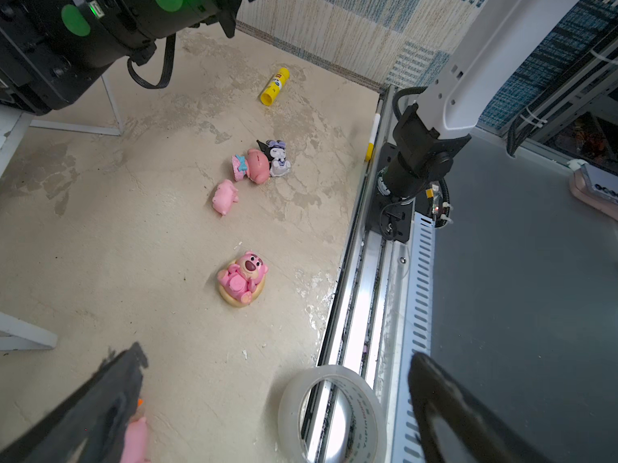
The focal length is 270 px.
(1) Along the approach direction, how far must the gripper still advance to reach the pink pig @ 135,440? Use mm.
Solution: 72 millimeters
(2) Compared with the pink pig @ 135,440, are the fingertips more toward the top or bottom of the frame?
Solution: top
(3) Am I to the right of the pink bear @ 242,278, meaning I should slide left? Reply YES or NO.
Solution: YES
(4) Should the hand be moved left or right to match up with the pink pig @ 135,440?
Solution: left
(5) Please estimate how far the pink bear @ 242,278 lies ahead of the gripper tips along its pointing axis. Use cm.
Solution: 19.4 centimeters
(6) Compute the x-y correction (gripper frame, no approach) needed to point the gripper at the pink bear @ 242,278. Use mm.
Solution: left 36 millimeters, then down 122 millimeters
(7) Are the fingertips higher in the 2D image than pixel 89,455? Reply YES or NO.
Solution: YES
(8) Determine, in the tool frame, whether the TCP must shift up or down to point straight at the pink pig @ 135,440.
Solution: down
